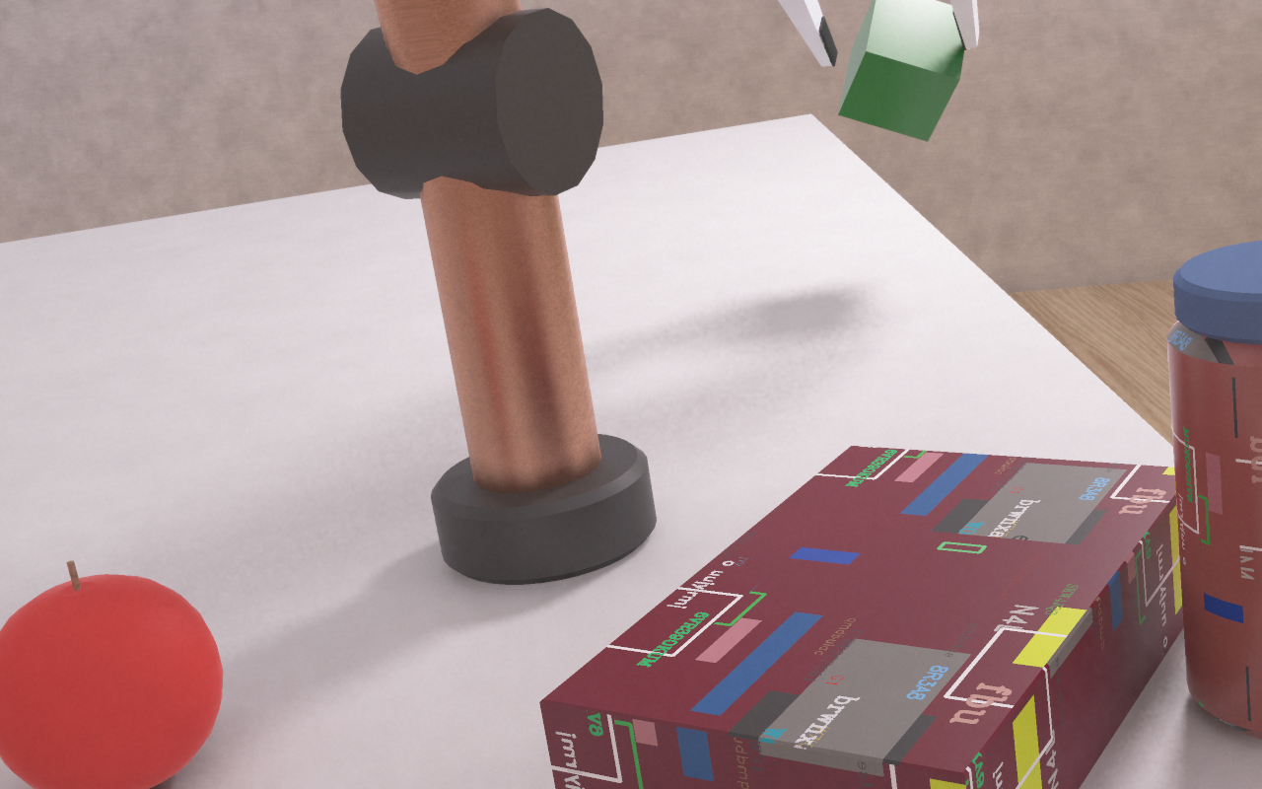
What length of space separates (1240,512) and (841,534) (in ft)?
0.471

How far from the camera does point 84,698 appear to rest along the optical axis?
565 mm

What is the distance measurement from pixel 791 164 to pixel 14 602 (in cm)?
88.5

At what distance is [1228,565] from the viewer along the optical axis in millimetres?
513

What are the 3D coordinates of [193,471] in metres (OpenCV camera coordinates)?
(-0.237, 0.042, 0.942)

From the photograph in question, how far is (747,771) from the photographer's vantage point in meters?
0.483

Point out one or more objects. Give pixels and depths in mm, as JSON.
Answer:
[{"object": "cube", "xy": [903, 66], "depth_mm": 1017}]

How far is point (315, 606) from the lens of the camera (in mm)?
740

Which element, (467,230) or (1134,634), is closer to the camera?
(1134,634)

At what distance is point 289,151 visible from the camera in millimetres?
3587

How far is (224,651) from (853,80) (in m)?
0.530

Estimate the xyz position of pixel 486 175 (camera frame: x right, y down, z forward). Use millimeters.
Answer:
(-57, -86, 683)

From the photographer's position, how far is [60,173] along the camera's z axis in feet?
12.226

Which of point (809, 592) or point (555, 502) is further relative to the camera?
point (555, 502)

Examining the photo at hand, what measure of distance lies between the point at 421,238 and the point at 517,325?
0.759m

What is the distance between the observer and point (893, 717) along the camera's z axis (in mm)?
476

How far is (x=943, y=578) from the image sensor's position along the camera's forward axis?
0.556 meters

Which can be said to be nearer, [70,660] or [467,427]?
[70,660]
